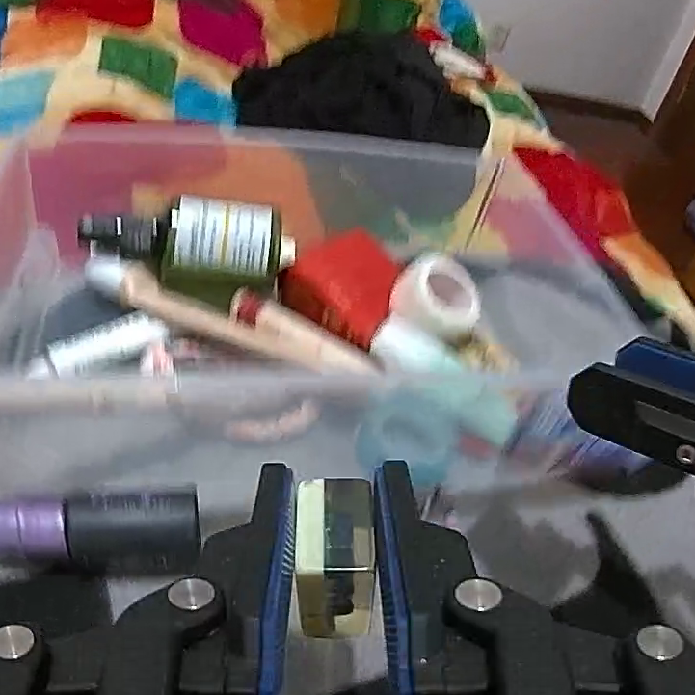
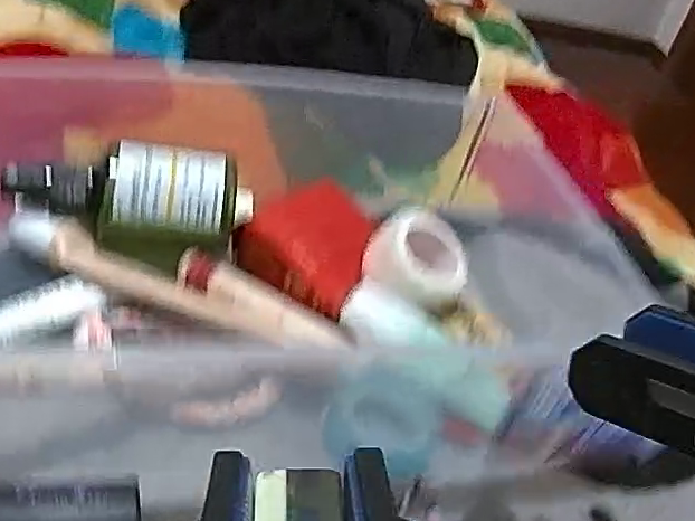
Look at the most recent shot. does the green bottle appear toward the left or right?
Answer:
left
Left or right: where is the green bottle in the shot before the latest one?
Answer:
left
